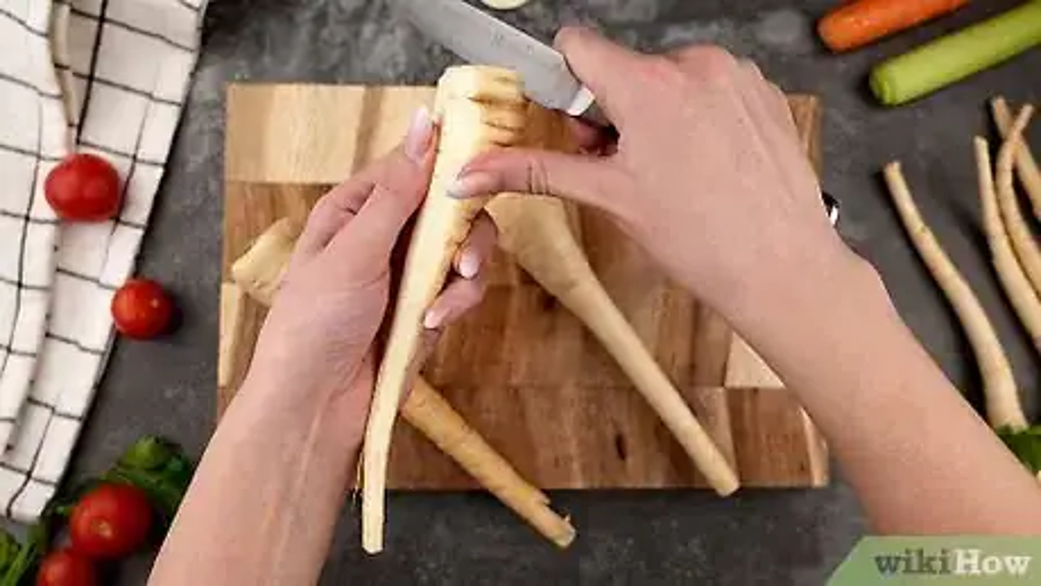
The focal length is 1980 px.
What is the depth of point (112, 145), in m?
1.084
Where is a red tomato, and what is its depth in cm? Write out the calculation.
Location: (109, 521)
Endpoints: (73, 541), (148, 503)
Size in the image = sqrt((148 - 73)^2 + (541 - 503)^2) = 84 px
Physical size ≈ 4.4 cm
Distance from the camera = focal length * physical size / size in the image = 1980 * 4.4 / 84 = 103.7 cm
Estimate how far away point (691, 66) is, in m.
0.819
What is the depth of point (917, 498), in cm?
78.0
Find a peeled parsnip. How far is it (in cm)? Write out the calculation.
Location: (431, 252)
Endpoints: (363, 546), (485, 71)
Size in the image = sqrt((485 - 363)^2 + (546 - 71)^2) = 490 px
Physical size ≈ 21.5 cm
Distance from the camera = focal length * physical size / size in the image = 1980 * 21.5 / 490 = 86.9 cm
